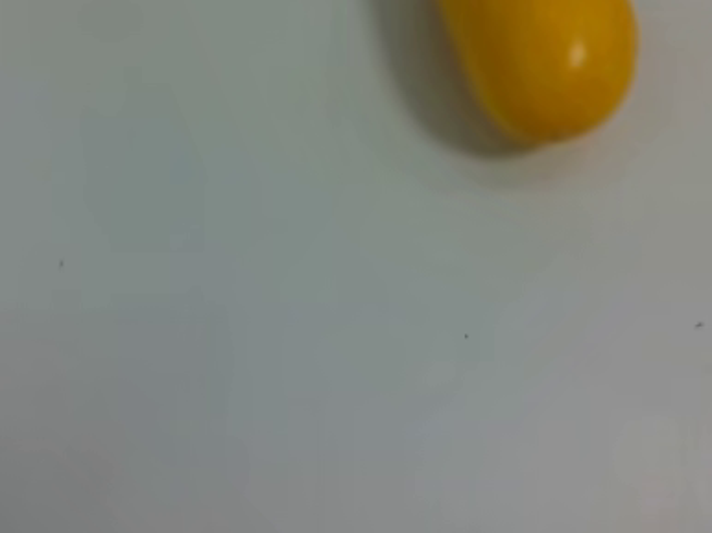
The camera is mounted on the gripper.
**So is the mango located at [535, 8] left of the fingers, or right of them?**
Right

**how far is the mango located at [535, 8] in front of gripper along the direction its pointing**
9.7 inches

